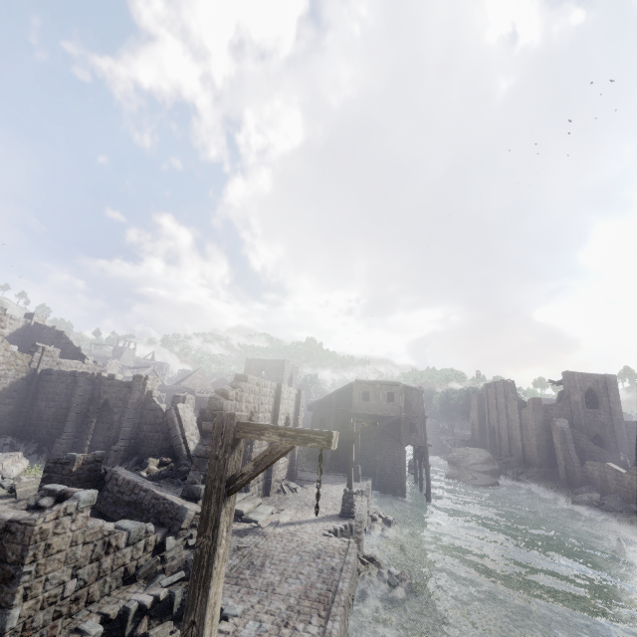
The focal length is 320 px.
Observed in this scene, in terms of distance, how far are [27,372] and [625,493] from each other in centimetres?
5159

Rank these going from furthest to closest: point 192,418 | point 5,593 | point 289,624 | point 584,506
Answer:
point 584,506
point 192,418
point 289,624
point 5,593

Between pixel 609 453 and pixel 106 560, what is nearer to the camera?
pixel 106 560

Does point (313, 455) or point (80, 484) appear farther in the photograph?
point (313, 455)

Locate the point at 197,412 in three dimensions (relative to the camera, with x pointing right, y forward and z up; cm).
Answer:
(-1673, 4406, -1301)

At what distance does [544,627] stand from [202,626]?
51.2 feet

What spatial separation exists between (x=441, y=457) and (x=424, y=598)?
51.4 meters

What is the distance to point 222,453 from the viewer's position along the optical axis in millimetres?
3793

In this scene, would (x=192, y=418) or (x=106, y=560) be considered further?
(x=192, y=418)

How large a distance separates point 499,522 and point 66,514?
2951 centimetres

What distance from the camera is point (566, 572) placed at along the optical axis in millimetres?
17219

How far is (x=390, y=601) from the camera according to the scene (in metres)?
12.2

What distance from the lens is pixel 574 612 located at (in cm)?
1334

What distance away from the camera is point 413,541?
1878cm

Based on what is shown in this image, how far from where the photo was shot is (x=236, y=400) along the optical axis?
49.7 ft

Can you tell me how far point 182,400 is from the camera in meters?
27.2

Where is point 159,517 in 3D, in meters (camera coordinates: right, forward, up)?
(-5.44, 10.91, -6.80)

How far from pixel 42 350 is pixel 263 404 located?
20.1m

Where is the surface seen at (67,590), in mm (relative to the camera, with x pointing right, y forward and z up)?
(-5409, 6855, -5859)

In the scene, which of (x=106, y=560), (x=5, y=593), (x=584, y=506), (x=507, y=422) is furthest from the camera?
(x=507, y=422)

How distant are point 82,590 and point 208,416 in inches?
262

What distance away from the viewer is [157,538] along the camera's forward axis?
10.0 metres

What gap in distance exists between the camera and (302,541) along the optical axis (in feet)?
41.7
